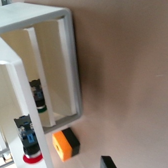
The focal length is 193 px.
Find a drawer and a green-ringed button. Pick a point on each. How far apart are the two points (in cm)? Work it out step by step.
Drawer: at (20, 81), depth ≈ 23.3 cm
Green-ringed button: at (38, 99), depth ≈ 44.8 cm
Offset in the image plane ≈ 2.8 cm
Depth offset = 44.8 - 23.3 = 21.5 cm
Total distance = √(offset in the image plane² + depth offset²) = √(2.8² + 21.5²) = 21.7 cm
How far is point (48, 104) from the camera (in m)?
0.456
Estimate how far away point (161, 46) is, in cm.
22.5
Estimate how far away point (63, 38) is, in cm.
40.6
